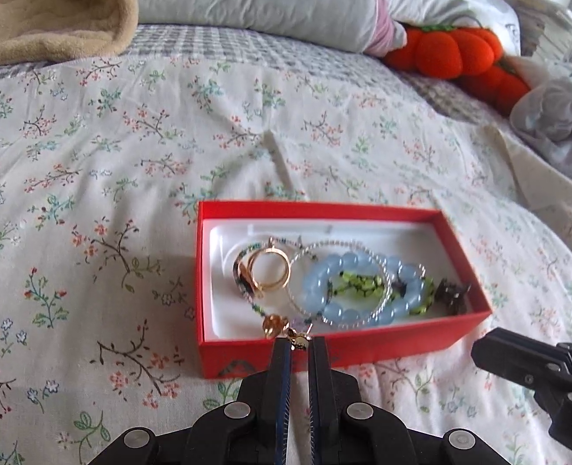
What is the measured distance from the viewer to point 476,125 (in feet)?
1.638

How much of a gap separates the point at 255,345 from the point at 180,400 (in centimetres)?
6.6

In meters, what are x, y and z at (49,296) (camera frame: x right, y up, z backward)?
(-0.162, -0.039, -0.174)

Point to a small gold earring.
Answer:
(298, 340)

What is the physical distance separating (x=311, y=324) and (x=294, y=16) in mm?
645

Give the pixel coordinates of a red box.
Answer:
(329, 209)

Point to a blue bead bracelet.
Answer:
(339, 270)

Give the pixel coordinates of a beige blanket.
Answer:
[41, 20]

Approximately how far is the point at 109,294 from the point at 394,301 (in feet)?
0.599

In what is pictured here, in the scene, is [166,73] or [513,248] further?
[166,73]

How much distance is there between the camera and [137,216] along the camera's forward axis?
0.236m

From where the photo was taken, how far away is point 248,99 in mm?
388

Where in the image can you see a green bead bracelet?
(360, 287)

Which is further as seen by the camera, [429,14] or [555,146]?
[429,14]

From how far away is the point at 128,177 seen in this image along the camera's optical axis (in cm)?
26.9

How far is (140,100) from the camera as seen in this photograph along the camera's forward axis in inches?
13.83

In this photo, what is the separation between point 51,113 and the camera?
1.058ft

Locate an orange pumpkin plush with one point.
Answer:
[456,49]

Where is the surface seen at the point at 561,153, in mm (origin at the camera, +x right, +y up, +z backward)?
(589, 188, -495)

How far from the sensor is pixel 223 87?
1.242 ft

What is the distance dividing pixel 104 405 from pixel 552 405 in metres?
0.223

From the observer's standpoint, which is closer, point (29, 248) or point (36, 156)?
point (29, 248)

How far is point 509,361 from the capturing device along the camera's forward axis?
4.82 inches
